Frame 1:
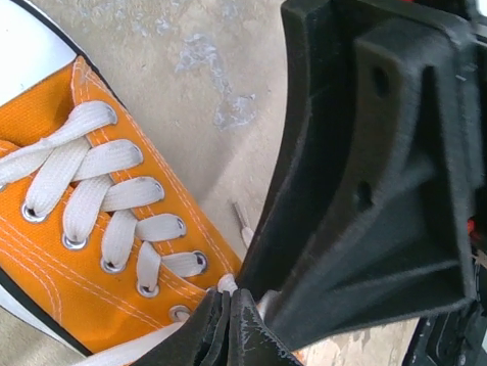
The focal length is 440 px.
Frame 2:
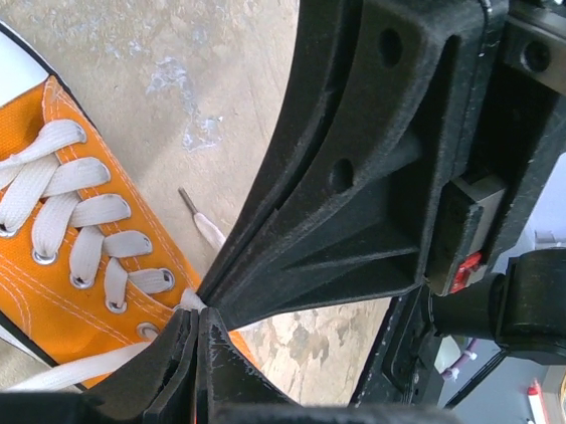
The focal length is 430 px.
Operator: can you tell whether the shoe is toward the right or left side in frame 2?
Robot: left
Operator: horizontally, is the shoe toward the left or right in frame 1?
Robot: left
